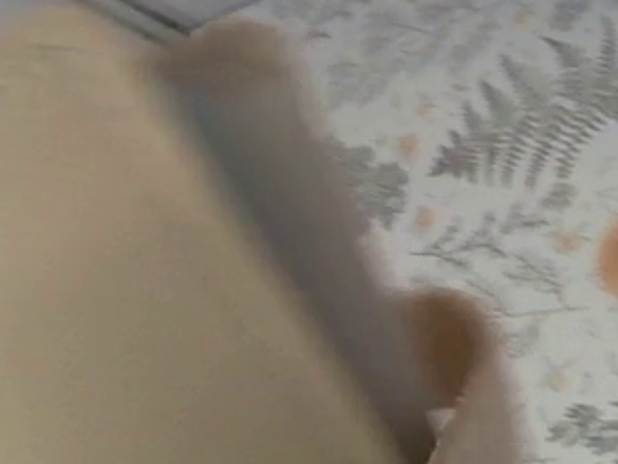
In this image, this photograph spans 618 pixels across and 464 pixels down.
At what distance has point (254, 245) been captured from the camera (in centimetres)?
7.8

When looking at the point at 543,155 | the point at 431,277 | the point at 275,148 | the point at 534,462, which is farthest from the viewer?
the point at 431,277

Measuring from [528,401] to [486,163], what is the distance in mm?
153

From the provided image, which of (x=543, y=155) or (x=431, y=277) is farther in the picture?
(x=431, y=277)

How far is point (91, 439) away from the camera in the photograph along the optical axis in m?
0.08

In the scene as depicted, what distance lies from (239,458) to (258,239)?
0.02 metres

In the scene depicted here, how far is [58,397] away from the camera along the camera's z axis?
0.264 ft

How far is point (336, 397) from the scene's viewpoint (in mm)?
85

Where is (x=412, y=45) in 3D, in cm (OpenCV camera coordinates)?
(7.4, -13.0, 63.3)

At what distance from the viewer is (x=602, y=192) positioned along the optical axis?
1.578 feet

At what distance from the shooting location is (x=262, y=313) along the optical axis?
0.260 ft

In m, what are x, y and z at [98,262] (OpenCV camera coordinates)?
(-0.017, 0.003, 0.076)

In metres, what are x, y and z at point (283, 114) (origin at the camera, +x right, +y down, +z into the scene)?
(-0.002, -0.010, 0.082)

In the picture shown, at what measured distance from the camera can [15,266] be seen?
7.6 centimetres

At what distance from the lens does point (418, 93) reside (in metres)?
0.61

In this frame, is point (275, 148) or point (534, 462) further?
point (534, 462)

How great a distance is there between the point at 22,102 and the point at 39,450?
0.03 metres

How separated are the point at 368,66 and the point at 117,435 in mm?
597

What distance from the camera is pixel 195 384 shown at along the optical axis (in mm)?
81

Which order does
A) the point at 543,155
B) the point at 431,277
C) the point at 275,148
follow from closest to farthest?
1. the point at 275,148
2. the point at 543,155
3. the point at 431,277

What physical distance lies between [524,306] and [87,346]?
44.1cm
